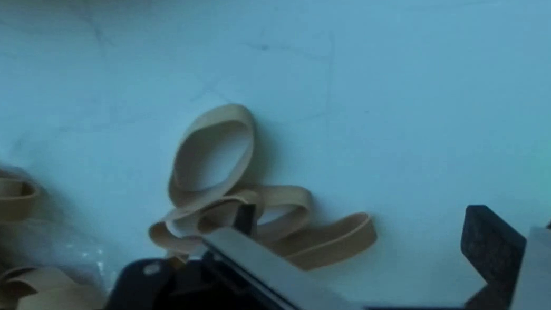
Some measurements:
**Question:** How far is the surface at 518,161 from me, looking through this camera? Roughly is fine.
**Answer:** ~17 centimetres

**Question:** The surface at 415,18 from the surface at 7,177, distance? Roughly is fine.
**Answer:** ~18 centimetres

**Question:** Let me know the depth of the surface at 290,145. Roughly is fine.
**Answer:** ~17 centimetres

**Question:** How far is the surface at 458,70 from where the picture was taken? Roughly is fine.
**Answer:** ~15 centimetres

**Question:** How far is the surface at 7,177 from me, looking through this camera? Roughly is fine.
**Answer:** ~18 centimetres

**Question:** Can you measure the surface at 458,70 to the surface at 498,84? Roughly is fine.
**Answer:** ~2 centimetres

**Question:** What's the z-distance of the surface at 498,84 from the camera? Roughly is fine.
**Answer:** ~15 centimetres

**Question:** Is the surface at 415,18 in excess of 8 centimetres from the lens? Answer yes or no.
**Answer:** Yes

